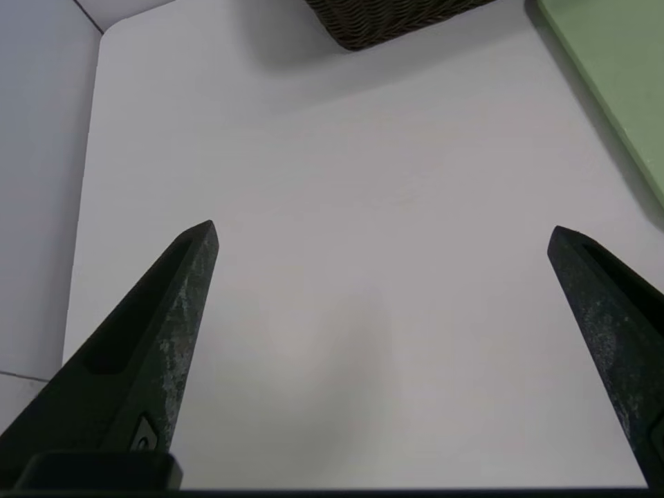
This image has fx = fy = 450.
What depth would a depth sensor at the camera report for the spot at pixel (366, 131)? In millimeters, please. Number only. 355
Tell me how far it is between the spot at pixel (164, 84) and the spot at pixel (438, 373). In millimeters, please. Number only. 377
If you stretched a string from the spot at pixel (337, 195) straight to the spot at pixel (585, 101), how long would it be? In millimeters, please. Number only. 193
